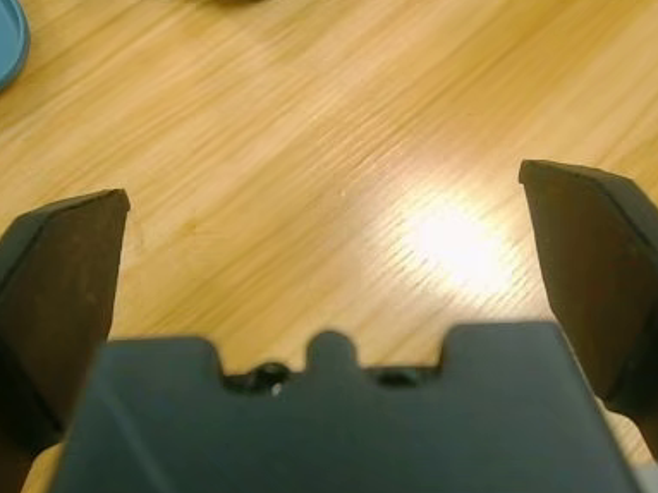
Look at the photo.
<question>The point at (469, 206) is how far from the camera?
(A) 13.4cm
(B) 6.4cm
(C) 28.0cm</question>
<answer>(C) 28.0cm</answer>
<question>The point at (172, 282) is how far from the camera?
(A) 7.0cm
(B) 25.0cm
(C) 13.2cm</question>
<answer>(B) 25.0cm</answer>
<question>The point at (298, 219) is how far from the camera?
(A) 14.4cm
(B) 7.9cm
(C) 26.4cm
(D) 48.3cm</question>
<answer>(C) 26.4cm</answer>
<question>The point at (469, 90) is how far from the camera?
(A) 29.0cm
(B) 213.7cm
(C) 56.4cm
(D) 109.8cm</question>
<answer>(A) 29.0cm</answer>
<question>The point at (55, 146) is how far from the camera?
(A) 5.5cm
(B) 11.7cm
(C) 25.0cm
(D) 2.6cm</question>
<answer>(C) 25.0cm</answer>
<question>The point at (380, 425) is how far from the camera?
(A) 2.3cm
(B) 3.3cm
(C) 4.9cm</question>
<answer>(C) 4.9cm</answer>
